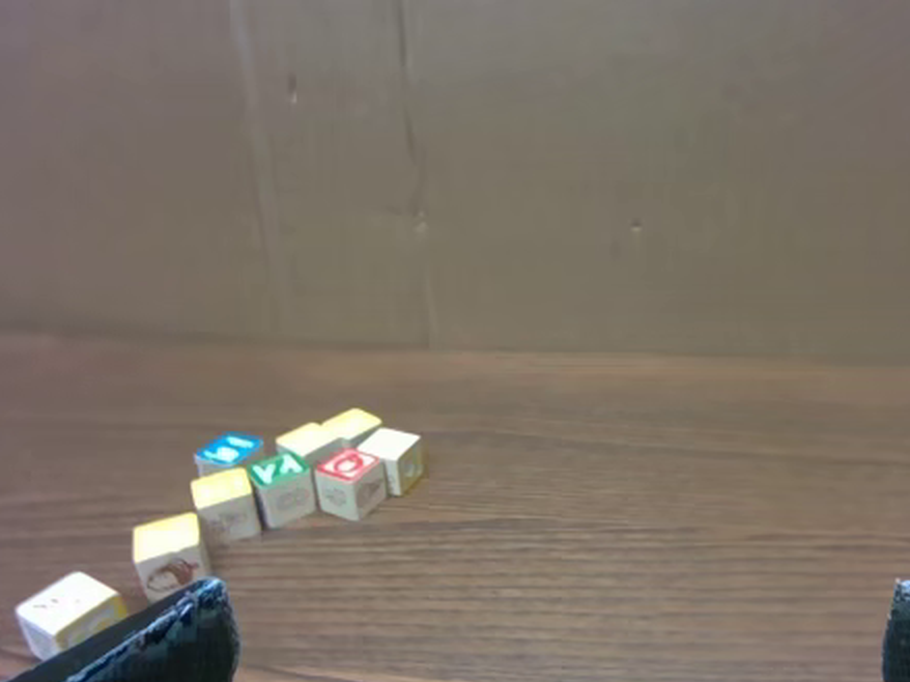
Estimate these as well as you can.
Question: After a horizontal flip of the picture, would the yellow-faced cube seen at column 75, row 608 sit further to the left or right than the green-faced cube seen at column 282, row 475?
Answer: right

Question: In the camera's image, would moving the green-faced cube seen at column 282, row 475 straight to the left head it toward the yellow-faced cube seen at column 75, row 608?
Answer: yes

